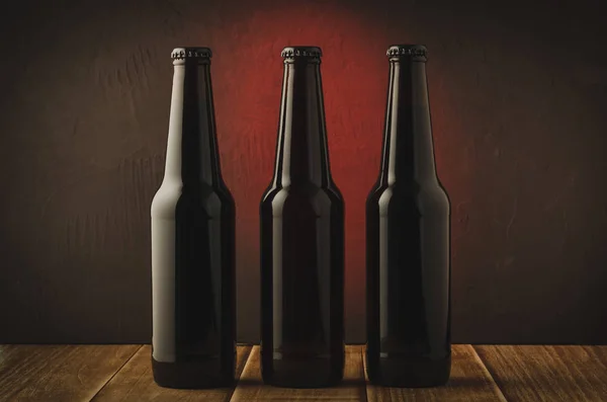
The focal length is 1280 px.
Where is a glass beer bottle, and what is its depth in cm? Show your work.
Location: (193, 239)
Endpoints: (190, 48), (193, 385)
Size in the image = √((193 − 190)² + (385 − 48)²) = 337 px
Real size ≈ 23.9 cm
Distance from the camera = focal length × real size / size in the image = 1280 × 23.9 / 337 = 90.8 cm
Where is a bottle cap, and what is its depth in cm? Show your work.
Location: (408, 52)
Endpoints: (385, 52), (427, 53)
Size in the image = √((427 − 385)² + (53 − 52)²) = 42 px
Real size ≈ 2.9 cm
Distance from the camera = focal length × real size / size in the image = 1280 × 2.9 / 42 = 88.4 cm
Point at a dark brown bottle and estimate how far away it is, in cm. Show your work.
Location: (302, 241)
Endpoints: (302, 47), (302, 387)
Size in the image = 387 − 47 = 340 px
Real size ≈ 24.2 cm
Distance from the camera = focal length × real size / size in the image = 1280 × 24.2 / 340 = 91.1 cm
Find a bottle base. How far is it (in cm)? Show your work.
Location: (409, 372)
Endpoints: (367, 372), (450, 372)
Size in the image = 450 − 367 = 83 px
Real size ≈ 5.9 cm
Distance from the camera = focal length × real size / size in the image = 1280 × 5.9 / 83 = 91.0 cm
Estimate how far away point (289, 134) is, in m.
0.914
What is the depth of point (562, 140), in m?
1.052
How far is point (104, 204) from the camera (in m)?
1.070
